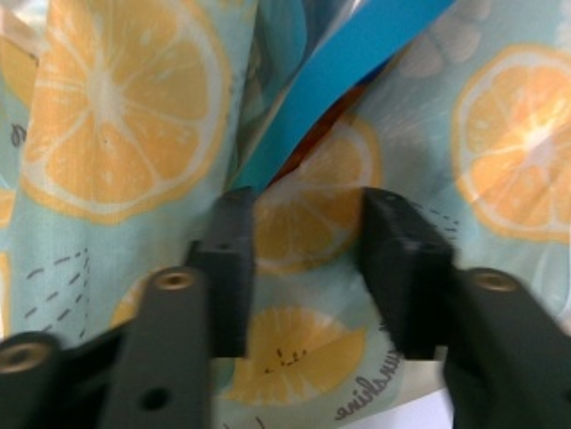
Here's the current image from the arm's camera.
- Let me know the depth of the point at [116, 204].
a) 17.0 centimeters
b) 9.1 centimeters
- b
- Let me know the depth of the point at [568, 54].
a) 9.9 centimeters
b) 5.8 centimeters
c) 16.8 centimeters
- a
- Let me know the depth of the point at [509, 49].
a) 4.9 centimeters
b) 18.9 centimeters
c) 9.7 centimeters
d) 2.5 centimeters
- c
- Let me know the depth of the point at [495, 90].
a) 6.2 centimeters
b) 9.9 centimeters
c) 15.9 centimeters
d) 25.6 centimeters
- b
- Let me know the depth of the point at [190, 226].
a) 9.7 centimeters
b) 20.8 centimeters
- a
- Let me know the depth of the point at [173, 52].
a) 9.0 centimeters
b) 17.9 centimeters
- a
